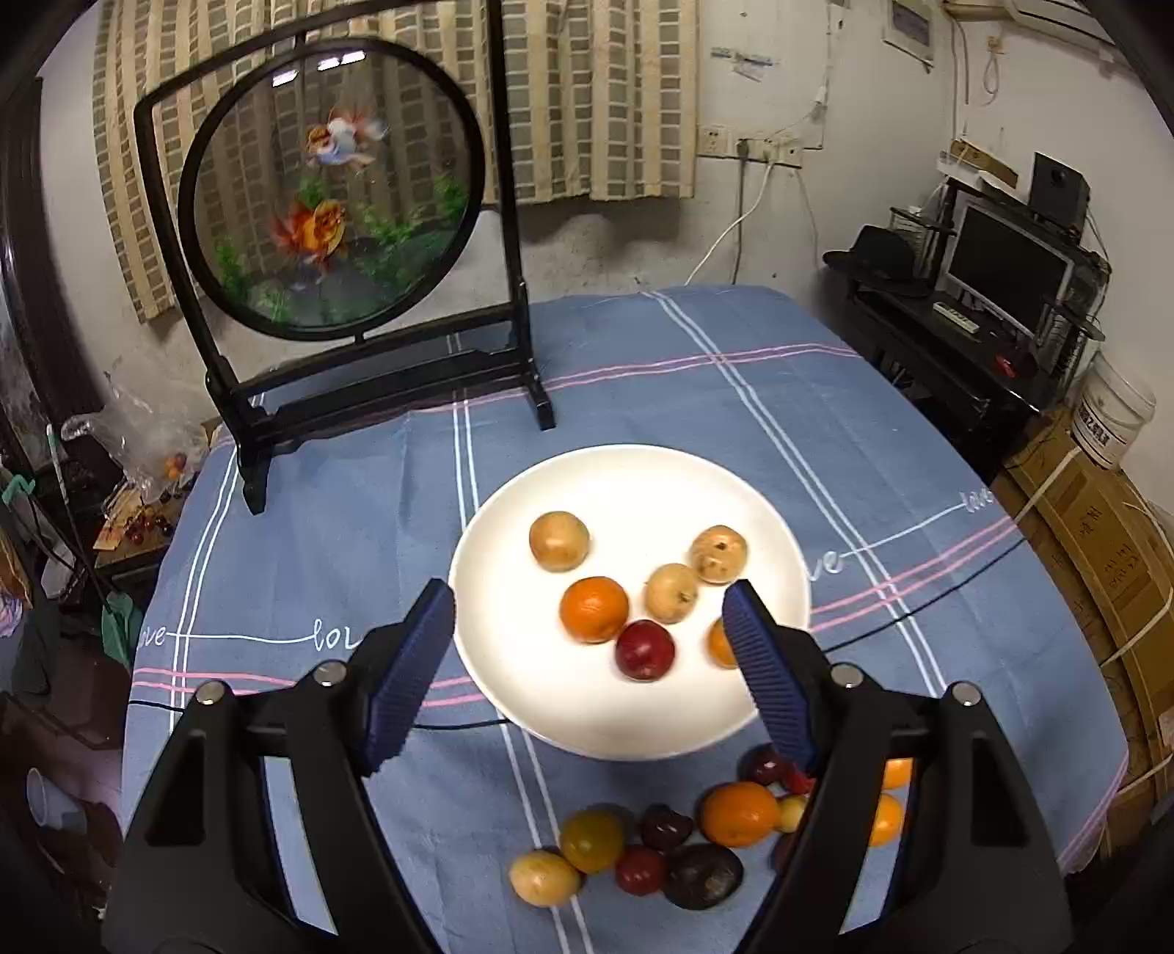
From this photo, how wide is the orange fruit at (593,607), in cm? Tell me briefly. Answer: The orange fruit at (593,607) is roughly 4.4 cm across.
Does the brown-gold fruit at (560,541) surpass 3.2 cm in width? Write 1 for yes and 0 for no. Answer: 1
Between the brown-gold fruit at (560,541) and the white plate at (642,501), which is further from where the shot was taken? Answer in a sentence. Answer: Checking the white plate at (642,501) against the brown-gold fruit at (560,541), the farther from the camera turns out to be the white plate.
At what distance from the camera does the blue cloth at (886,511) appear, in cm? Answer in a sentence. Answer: The blue cloth at (886,511) is at a depth of 35.3 cm.
